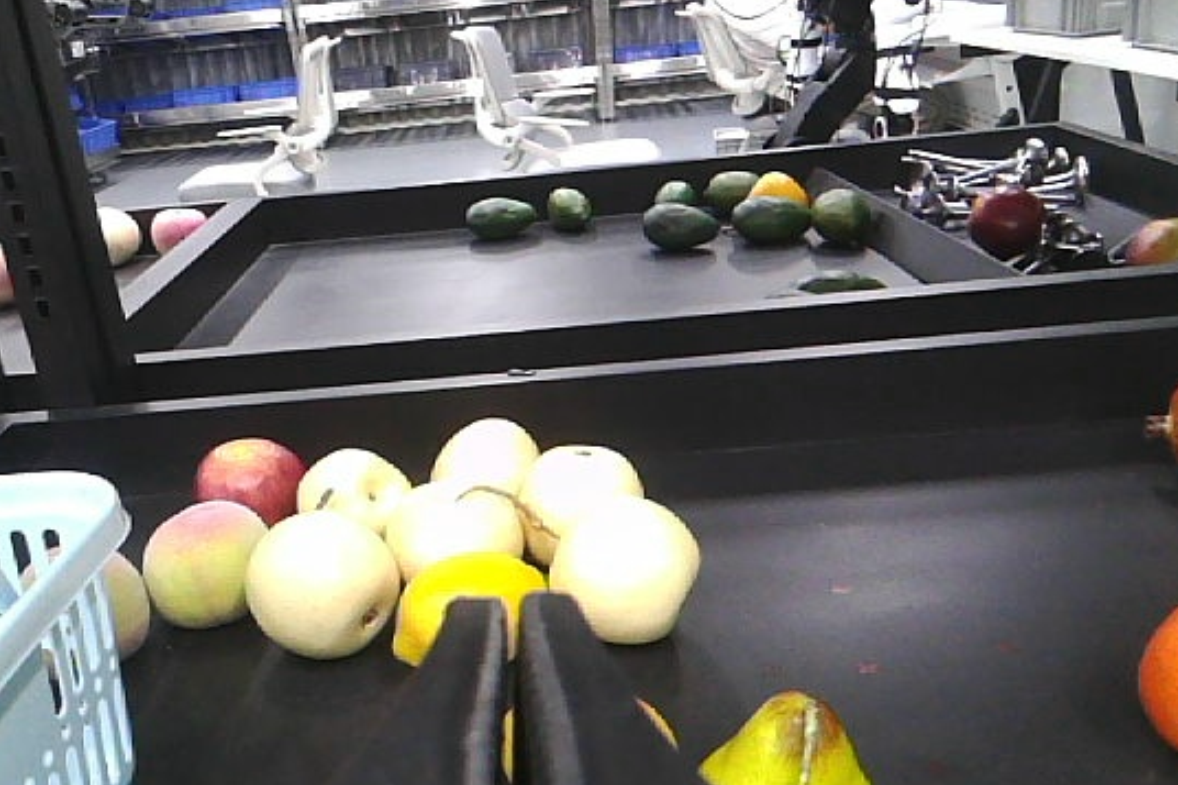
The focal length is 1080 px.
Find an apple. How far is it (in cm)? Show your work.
Location: (324, 575)
Endpoints: (269, 636), (374, 530)
Span in the image = sqrt((374 - 269)^2 + (636 - 530)^2) = 149 px
Actual span: about 8.2 cm
Distance = focal length * actual span / span in the image = 1080 * 8.2 / 149 = 59.4 cm
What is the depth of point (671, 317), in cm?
91.3
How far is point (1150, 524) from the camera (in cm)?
67.5
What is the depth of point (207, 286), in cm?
131.4
